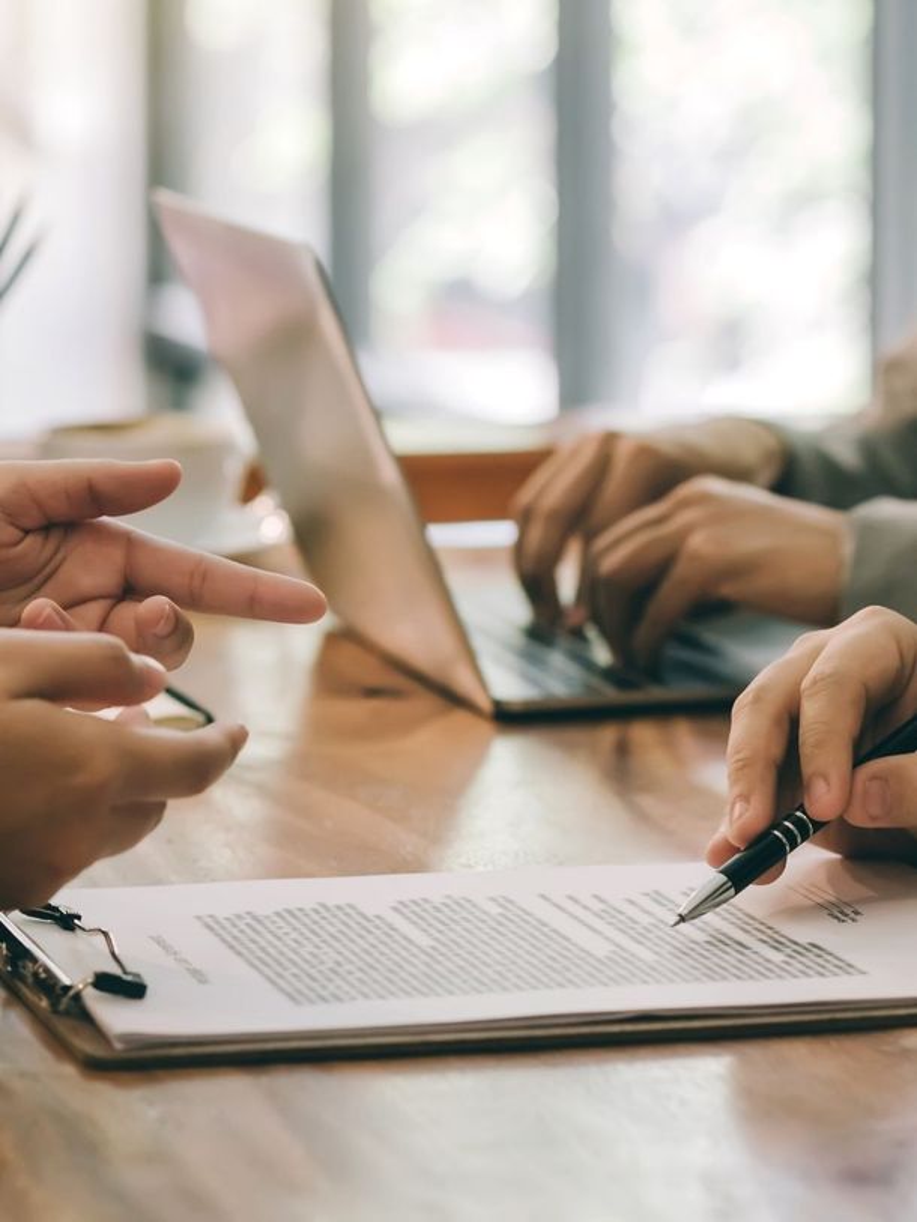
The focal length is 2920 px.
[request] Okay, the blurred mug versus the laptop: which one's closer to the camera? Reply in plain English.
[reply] The laptop is in front.
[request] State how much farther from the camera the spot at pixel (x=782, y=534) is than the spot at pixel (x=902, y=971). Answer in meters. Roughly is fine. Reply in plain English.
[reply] The spot at pixel (x=782, y=534) is farther by 0.40 metres.
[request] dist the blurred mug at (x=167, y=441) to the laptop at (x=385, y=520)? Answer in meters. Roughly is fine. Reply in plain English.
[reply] Estimated: 0.27 metres.
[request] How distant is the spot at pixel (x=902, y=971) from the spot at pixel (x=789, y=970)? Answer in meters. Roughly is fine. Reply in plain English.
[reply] Estimated: 0.04 metres.
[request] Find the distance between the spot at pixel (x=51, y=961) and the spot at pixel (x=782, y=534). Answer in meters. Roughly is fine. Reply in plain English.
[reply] About 0.51 metres.
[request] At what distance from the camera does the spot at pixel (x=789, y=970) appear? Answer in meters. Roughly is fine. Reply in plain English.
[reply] It's about 0.93 metres away.
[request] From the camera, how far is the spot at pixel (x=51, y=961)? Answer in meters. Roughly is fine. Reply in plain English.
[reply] 0.92 metres from the camera.
